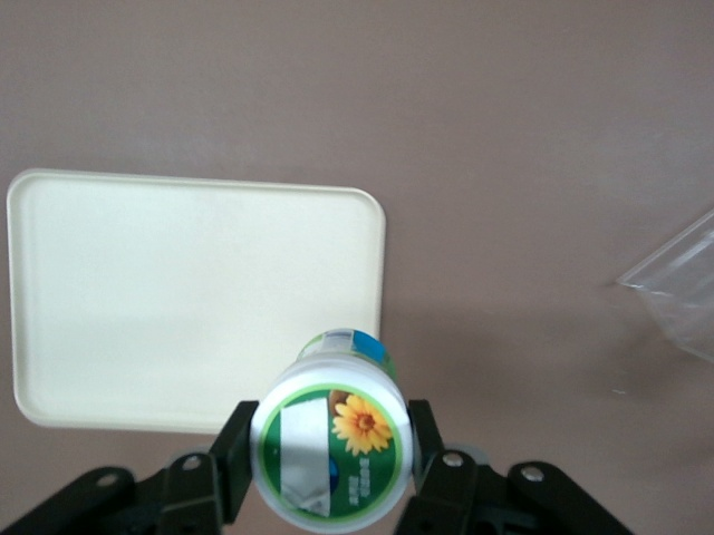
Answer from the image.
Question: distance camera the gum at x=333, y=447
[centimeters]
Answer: 13.9 centimeters

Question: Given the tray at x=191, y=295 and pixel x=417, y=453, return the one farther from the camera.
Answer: the tray at x=191, y=295

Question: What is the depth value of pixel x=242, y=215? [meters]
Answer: 0.446 meters

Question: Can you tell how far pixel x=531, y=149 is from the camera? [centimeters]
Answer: 44.4 centimeters

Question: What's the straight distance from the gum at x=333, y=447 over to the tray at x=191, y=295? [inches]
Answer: 14.2 inches

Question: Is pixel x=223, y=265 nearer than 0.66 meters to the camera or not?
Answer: yes

